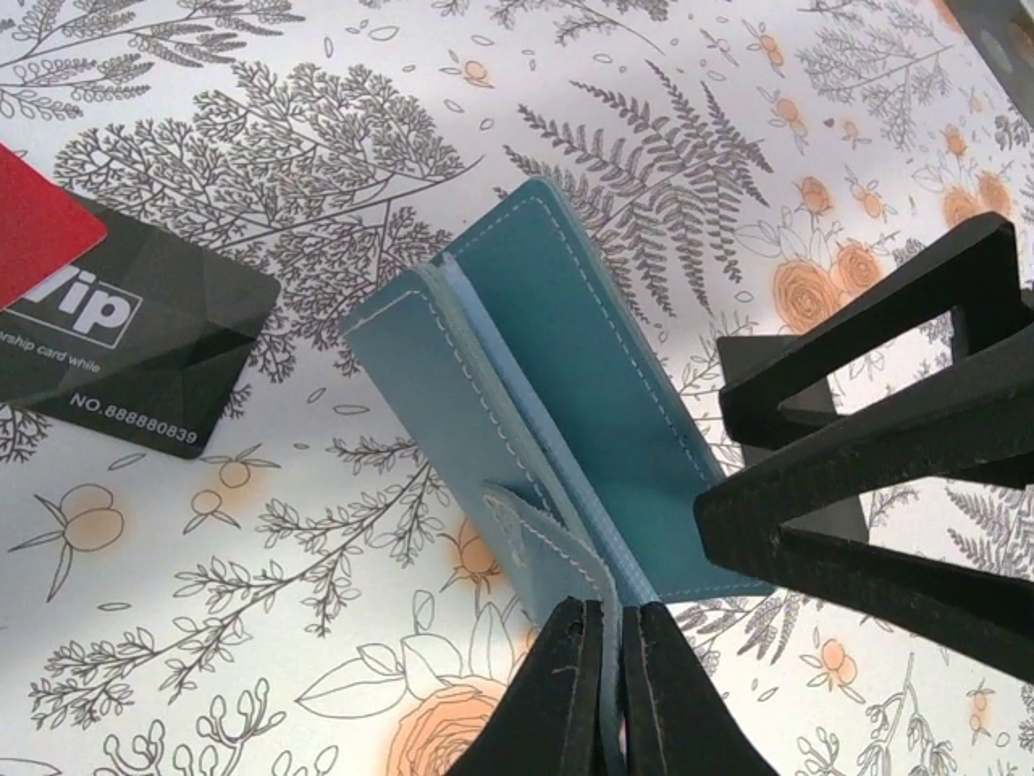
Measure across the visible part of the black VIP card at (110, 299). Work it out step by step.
True size ~ 5.3 cm
Edge pixels: (63, 419), (141, 224)
Size in the image = sqrt((141 - 63)**2 + (419 - 224)**2) = 210 px
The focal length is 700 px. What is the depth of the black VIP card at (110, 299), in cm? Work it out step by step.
Depth = focal length * true size / size in the image = 700 * 5.3 / 210 = 17.7 cm
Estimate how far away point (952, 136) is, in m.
0.394
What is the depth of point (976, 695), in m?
0.275
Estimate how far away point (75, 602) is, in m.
0.150
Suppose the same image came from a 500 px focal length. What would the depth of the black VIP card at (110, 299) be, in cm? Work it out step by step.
Depth = focal length * true size / size in the image = 500 * 5.3 / 210 = 12.6 cm
